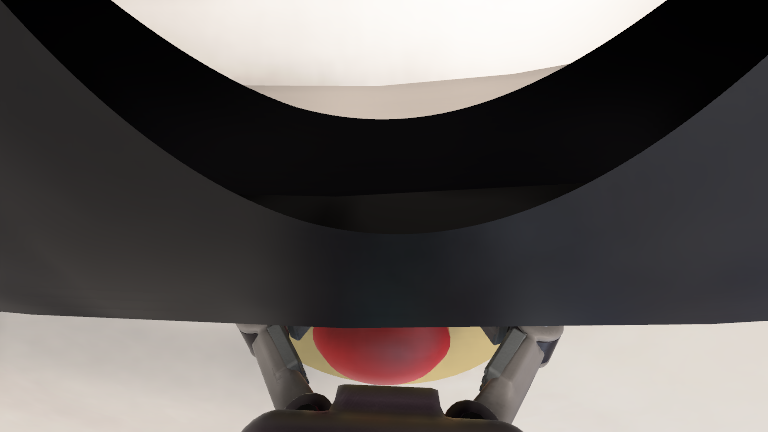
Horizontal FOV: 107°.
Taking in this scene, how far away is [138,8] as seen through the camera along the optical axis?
76 millimetres

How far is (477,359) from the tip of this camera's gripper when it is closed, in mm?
85

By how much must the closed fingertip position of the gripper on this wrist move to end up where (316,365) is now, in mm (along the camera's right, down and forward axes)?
(-45, 71, 49)

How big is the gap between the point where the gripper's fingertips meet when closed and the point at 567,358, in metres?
0.15

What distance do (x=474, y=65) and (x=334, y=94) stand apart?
0.04 meters

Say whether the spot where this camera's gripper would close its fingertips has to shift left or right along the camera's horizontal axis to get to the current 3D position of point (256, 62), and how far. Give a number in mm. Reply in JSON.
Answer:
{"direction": "left", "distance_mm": 41}

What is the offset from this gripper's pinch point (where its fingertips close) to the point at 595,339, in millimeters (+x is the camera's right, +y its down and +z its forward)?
(123, 58, 54)

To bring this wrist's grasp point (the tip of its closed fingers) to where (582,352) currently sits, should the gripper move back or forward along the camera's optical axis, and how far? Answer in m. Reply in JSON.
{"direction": "forward", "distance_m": 0.061}

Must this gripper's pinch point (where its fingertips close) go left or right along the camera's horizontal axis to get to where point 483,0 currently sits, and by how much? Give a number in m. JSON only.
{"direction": "right", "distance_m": 0.020}

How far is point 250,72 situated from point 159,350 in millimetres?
222

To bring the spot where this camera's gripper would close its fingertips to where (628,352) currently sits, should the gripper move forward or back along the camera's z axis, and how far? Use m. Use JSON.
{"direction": "forward", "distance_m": 0.059}

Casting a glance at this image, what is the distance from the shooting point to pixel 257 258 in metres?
0.02

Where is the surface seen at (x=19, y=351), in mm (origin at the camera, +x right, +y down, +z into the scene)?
(-276, 103, 216)

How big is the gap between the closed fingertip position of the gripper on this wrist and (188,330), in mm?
163

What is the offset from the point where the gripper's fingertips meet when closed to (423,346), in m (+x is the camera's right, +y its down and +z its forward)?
(0.010, 0.035, -0.005)

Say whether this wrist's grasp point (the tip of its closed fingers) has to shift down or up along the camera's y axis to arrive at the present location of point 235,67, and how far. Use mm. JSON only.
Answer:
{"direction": "up", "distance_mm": 59}

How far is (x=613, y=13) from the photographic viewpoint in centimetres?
7.0

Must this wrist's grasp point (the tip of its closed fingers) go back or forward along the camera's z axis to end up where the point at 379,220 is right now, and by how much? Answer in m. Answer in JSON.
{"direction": "back", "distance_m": 0.069}

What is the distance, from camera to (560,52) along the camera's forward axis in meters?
0.07

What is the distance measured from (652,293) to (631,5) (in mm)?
82
